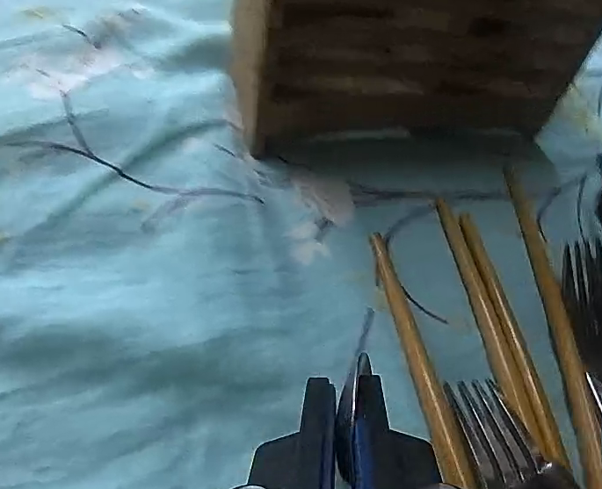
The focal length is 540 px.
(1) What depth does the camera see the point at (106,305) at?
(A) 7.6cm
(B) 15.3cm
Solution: (B) 15.3cm
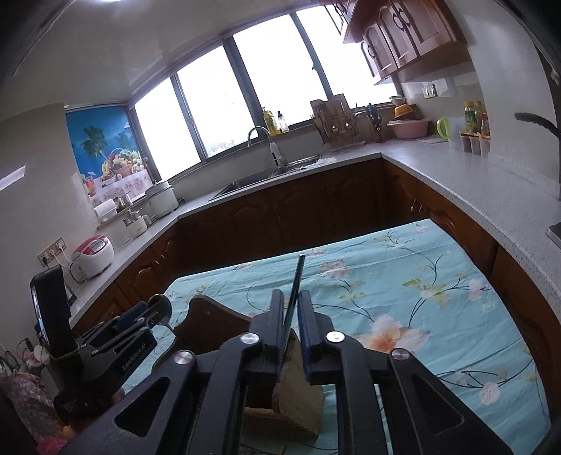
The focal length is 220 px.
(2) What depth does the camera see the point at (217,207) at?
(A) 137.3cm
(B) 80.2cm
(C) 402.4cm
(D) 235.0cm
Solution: (A) 137.3cm
